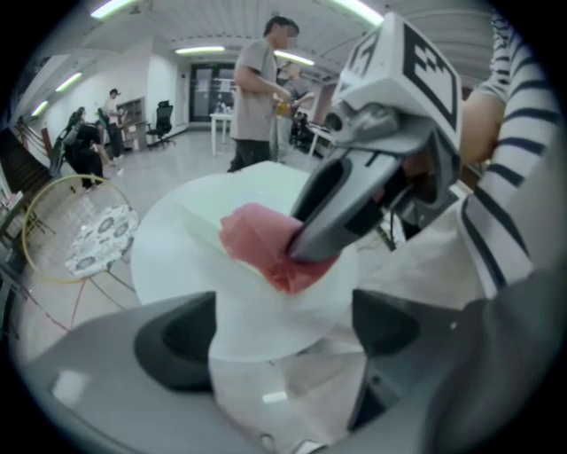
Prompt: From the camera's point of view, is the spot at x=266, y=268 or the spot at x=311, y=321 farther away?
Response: spot at x=311, y=321

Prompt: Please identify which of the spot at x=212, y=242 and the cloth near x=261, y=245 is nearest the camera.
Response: cloth near x=261, y=245

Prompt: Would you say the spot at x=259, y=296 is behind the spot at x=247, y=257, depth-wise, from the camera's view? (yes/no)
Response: yes

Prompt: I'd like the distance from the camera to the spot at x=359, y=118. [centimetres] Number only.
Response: 8.6

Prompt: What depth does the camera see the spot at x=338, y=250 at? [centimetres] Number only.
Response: 10.8

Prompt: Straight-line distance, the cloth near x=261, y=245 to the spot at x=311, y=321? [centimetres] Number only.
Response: 14.3

